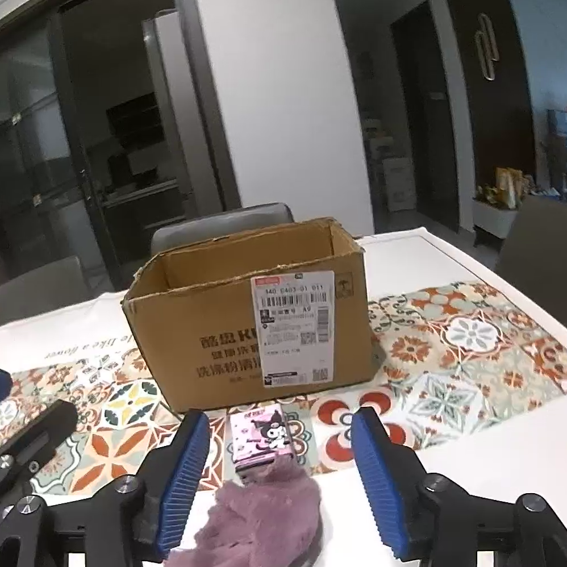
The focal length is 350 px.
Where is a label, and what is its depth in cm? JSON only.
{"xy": [294, 305], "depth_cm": 31.5}
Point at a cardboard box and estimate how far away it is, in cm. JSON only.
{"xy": [196, 305], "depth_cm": 30.9}
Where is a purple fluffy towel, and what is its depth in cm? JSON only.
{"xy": [262, 525], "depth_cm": 20.9}
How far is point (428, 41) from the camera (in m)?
1.972
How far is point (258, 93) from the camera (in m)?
1.241
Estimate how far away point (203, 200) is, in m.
1.625
